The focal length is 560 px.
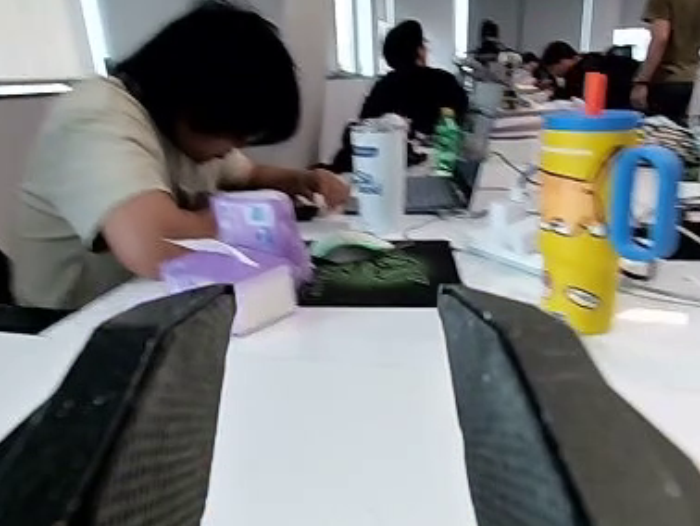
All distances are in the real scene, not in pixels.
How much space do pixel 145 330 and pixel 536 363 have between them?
49 millimetres

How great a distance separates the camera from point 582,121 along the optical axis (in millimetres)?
507

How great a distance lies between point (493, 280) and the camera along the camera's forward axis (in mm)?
708

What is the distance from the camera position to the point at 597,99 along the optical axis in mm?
512

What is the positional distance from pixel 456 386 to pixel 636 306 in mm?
606

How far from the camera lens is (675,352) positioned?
1.705ft

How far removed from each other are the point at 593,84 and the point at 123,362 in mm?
539

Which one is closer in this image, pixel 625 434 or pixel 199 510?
pixel 625 434

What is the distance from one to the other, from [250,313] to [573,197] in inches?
13.19

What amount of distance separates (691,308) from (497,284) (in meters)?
0.201

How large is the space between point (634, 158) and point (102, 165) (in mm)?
644

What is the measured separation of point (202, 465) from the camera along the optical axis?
8.3 centimetres

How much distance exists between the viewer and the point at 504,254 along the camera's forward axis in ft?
2.454

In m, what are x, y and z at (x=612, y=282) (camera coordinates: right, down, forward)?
(0.252, 0.019, 0.550)

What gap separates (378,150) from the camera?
90.5 centimetres

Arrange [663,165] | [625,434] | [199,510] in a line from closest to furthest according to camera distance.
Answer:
[625,434]
[199,510]
[663,165]

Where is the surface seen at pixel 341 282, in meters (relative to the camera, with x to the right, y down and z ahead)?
(-0.011, 0.025, 0.711)

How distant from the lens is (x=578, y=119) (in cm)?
50.8

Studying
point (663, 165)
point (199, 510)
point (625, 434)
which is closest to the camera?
point (625, 434)

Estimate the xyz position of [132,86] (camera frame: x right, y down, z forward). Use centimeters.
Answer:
(-35.6, -28.9, 90.4)

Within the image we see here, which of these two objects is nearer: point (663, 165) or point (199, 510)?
point (199, 510)

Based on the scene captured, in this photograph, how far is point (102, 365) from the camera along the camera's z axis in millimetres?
66
